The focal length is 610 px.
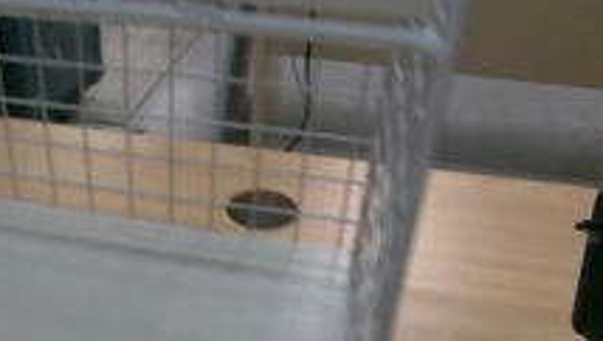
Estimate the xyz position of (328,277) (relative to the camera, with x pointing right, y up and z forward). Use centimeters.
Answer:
(1.3, -5.8, 33.6)

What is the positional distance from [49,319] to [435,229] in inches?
9.63

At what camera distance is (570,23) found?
1619 millimetres

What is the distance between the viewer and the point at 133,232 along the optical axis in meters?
0.354

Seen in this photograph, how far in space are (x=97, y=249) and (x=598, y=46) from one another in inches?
63.08

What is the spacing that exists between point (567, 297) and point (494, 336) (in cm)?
6.1

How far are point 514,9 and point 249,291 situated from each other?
1.482 metres

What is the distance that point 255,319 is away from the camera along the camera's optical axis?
30.1cm

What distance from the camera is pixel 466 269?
378mm

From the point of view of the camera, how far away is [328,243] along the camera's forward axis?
39.1 centimetres

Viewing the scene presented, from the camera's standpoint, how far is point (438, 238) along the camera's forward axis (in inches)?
15.84

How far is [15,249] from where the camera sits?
331mm

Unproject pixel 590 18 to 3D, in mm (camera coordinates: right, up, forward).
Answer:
(704, 376, 1610)

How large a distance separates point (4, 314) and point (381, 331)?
198 millimetres

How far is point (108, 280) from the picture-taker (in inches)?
12.47

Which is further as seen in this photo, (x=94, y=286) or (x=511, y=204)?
(x=511, y=204)

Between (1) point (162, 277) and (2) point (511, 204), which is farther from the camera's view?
(2) point (511, 204)

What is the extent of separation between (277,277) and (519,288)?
0.462ft

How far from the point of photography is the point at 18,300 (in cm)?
29.7

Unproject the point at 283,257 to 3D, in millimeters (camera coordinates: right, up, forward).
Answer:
(-11, -49, 346)
